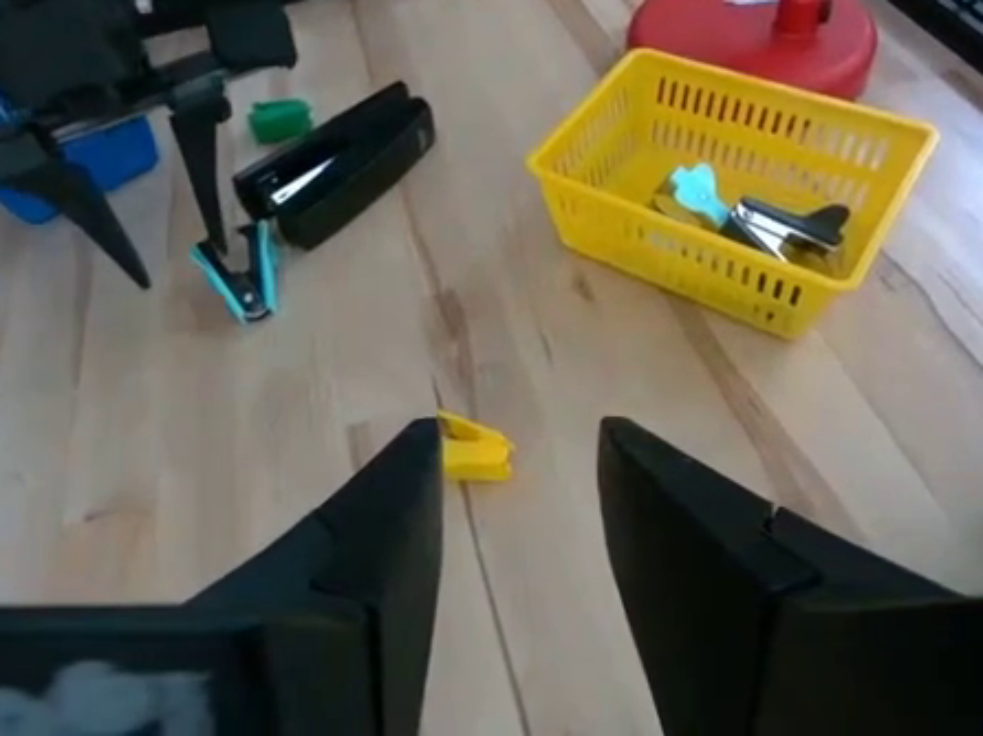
Would the green roll mostly fit inside a crop of the image's right half? no
Someone sees this photo reflected in a mirror. Which half, right or left, should they look at to find the green roll? right
Is a right pan the correct fix for the black stapler being off-centre? no
From the camera's view, which side of the black stapler, right or left, is nearer to the gripper? right
